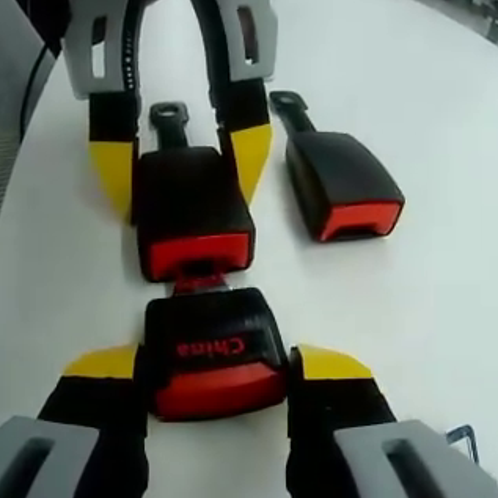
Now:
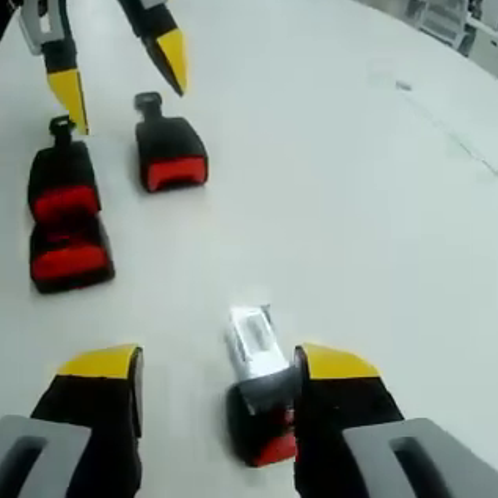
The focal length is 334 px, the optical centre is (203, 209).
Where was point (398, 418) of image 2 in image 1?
on the gripper
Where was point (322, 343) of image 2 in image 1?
[497, 447]
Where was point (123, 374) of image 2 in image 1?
on the gripper
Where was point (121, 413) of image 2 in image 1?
on the gripper
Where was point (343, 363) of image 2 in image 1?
on the gripper
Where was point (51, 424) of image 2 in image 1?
on the gripper
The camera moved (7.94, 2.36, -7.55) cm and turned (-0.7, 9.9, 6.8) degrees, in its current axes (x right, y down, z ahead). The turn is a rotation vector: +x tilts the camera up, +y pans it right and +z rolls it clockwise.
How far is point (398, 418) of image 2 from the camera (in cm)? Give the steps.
Match in image 1: it moves with the camera, so can't triangulate
Estimated depth ≈ 5.9 cm
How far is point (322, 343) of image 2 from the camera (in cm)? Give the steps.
Match in image 1: (497, 447)
Lens distortion: too large to triangulate
Estimated depth ≈ 19.0 cm
